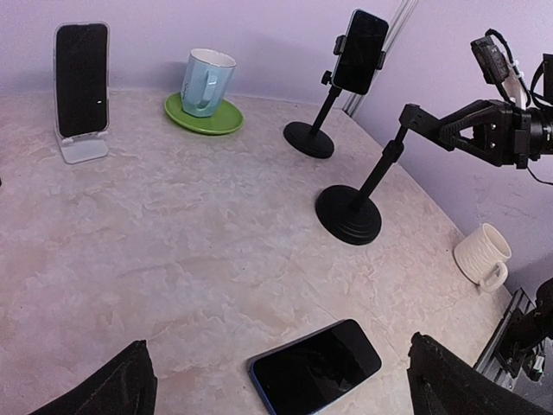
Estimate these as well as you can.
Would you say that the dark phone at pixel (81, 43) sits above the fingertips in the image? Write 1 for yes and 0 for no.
1
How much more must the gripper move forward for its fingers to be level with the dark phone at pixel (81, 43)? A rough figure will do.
roughly 28cm
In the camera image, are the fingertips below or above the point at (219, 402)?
above
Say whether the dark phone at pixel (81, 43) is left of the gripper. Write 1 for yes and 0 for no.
1
